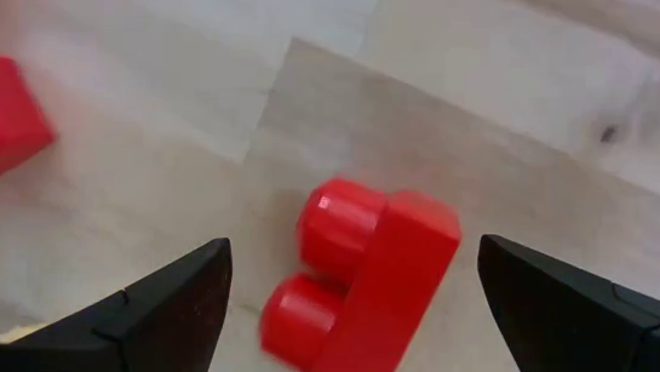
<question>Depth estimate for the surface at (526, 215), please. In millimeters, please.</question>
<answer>117 millimeters.</answer>
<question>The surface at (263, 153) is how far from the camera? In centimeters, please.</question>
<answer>13 centimeters.</answer>
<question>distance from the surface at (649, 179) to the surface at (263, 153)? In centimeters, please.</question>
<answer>11 centimeters.</answer>
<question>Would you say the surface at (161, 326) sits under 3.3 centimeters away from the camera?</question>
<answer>No.</answer>
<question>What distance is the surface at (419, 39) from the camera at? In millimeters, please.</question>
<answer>114 millimeters.</answer>
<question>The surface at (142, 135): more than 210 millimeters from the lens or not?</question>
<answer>No.</answer>
